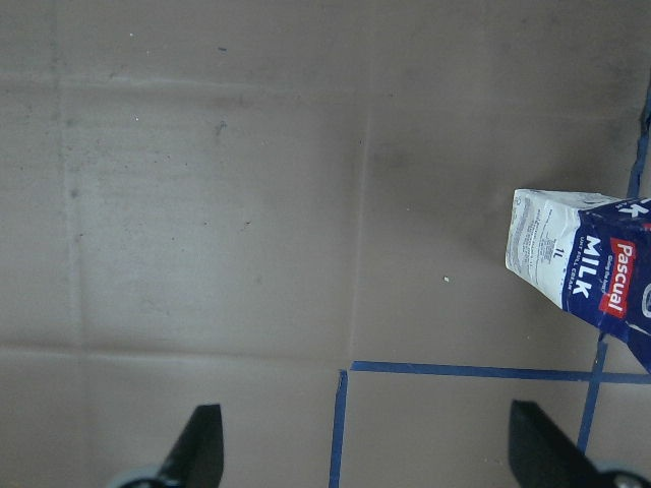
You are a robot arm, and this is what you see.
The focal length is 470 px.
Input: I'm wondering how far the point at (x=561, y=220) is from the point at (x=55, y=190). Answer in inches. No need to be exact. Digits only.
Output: 16
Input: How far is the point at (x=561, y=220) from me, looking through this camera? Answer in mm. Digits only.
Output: 318
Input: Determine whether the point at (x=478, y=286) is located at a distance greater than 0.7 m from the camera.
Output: no
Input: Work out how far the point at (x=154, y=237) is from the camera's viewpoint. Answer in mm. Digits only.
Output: 410
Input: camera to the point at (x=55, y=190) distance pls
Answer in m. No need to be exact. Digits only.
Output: 0.40
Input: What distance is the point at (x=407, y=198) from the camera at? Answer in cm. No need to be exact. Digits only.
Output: 40
